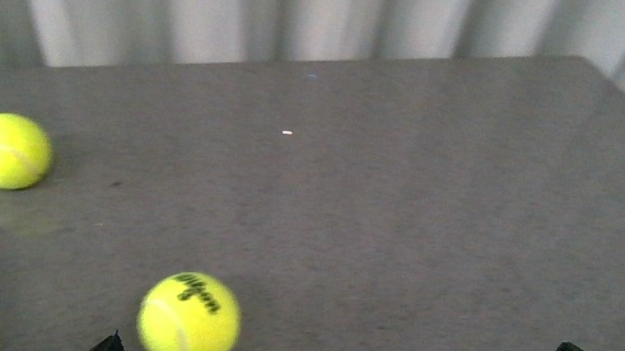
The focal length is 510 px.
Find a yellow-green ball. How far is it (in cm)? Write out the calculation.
Pixel: (190, 313)
Opposite edges: (138, 321), (239, 321)
Span in the image = 239 - 138 = 101 px
Actual span ≈ 6.6 cm
Depth = focal length * actual span / span in the image = 510 * 6.6 / 101 = 33.3 cm
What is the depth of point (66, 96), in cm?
59.0
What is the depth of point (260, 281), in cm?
42.6
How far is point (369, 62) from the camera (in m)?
0.709
